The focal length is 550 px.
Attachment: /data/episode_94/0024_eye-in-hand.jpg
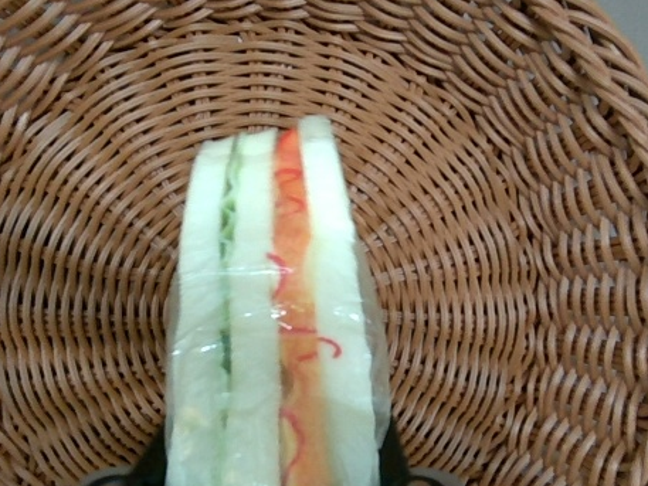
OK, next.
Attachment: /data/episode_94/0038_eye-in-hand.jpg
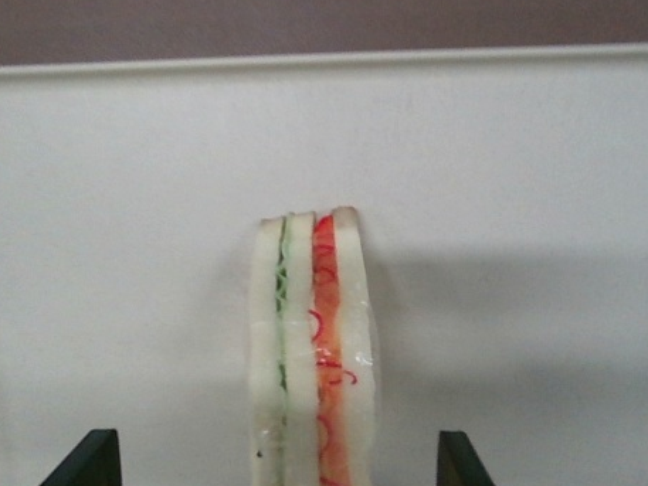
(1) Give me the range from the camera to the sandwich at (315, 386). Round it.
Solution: about 0.21 m
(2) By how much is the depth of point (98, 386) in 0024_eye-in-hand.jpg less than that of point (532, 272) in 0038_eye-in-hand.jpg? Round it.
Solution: 0.05 m
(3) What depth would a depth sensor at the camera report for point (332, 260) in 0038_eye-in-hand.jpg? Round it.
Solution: about 0.24 m
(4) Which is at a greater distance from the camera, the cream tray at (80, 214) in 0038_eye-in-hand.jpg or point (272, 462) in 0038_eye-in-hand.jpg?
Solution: the cream tray at (80, 214) in 0038_eye-in-hand.jpg
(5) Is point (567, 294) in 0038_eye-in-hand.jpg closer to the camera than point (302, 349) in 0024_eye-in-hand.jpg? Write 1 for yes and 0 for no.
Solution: 0
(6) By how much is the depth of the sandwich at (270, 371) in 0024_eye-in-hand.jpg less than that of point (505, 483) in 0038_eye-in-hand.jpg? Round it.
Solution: 0.15 m
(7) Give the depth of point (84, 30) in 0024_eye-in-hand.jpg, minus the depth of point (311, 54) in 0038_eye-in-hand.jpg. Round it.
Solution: -0.06 m
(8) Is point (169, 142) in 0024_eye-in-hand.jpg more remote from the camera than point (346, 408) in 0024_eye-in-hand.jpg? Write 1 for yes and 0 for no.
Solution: 1
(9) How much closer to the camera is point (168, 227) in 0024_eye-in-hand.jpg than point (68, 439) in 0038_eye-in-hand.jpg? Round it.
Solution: 0.07 m
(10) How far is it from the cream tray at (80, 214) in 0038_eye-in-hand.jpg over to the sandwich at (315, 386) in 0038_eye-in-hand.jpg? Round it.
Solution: about 0.14 m
